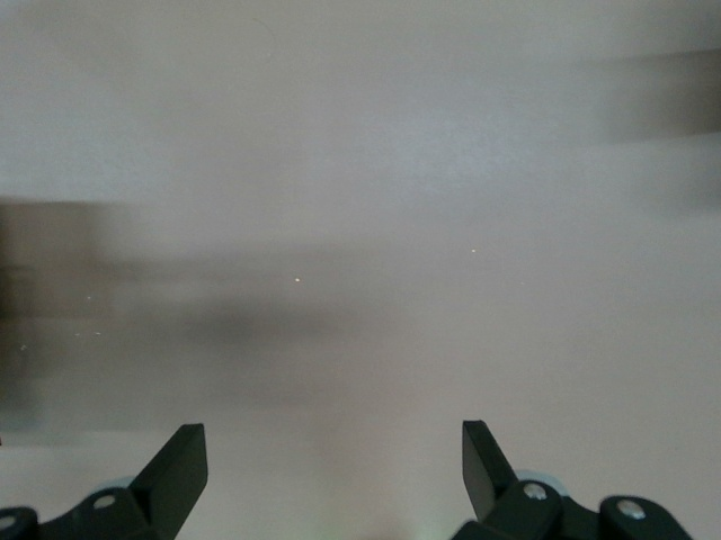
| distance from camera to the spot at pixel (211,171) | 59.2 centimetres |
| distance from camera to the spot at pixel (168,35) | 56.3 centimetres |
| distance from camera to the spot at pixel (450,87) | 55.6 centimetres |
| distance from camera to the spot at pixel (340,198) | 58.9 centimetres |
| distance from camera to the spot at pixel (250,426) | 65.5 centimetres |
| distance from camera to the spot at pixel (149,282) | 62.5 centimetres |
